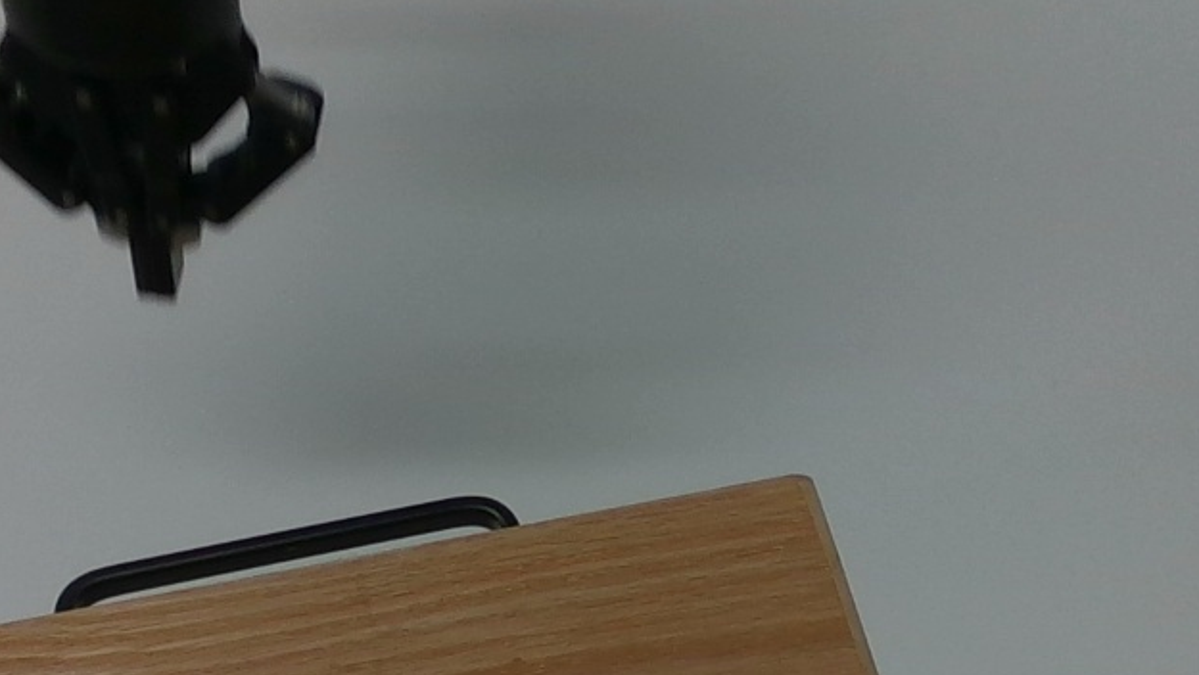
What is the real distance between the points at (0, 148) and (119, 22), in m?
0.098
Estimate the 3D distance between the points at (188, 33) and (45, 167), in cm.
9.6
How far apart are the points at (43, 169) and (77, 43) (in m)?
0.085
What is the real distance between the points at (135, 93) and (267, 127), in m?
0.046
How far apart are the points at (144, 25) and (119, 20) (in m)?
0.008
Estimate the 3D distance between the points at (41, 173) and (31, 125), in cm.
1.6
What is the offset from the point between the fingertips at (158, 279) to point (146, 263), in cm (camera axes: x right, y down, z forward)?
-0.1, -0.3, -1.9
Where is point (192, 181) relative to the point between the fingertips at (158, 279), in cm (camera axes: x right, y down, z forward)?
2.0, -2.9, -4.3
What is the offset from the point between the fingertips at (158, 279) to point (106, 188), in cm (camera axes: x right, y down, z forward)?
-0.9, -2.4, -5.2
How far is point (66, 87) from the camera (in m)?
0.558
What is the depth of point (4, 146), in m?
0.589
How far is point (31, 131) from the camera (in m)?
0.591
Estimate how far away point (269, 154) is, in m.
0.580
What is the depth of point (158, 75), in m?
0.559
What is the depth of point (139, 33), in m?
0.517
